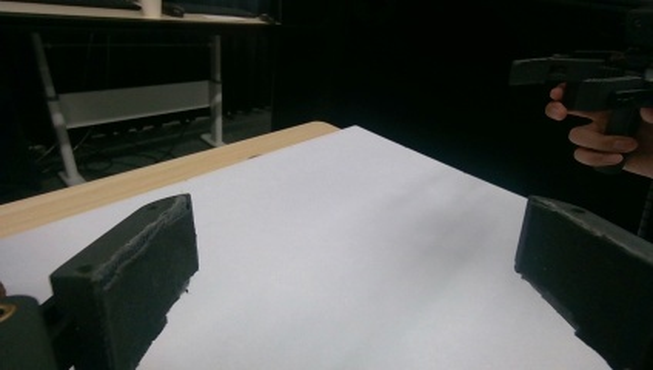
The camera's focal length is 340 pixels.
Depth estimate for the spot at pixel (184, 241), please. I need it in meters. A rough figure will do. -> 0.08
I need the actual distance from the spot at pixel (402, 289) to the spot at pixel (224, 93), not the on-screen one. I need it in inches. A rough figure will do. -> 90
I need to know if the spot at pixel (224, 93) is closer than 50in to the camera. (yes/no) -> no
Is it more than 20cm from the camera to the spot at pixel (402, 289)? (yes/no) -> yes
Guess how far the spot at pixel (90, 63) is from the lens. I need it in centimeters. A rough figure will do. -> 163
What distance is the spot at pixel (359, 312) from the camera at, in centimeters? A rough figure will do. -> 32
